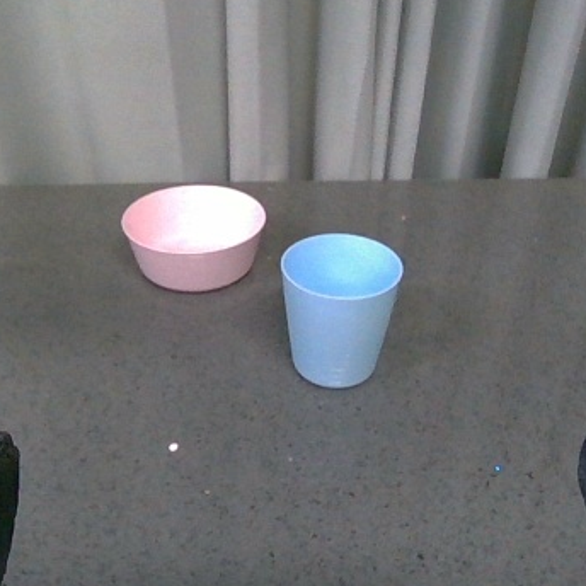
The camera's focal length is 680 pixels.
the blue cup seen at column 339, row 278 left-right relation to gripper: right
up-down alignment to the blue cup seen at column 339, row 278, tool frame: down 6 in
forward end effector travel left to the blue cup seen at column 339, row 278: 13 in
